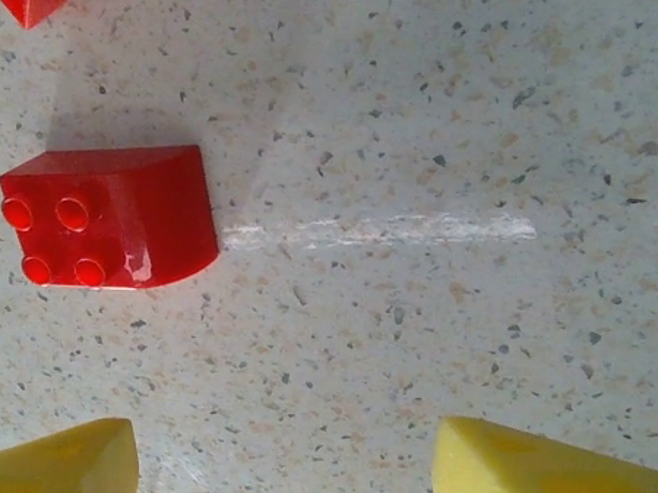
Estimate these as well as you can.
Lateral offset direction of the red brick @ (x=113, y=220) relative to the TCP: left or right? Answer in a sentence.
For alignment with the red brick @ (x=113, y=220), the direction of travel is left.

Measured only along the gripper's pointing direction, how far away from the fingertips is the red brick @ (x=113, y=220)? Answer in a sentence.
Along the gripper's pointing direction, the red brick @ (x=113, y=220) lies ahead of the fingertips by 56 millimetres.

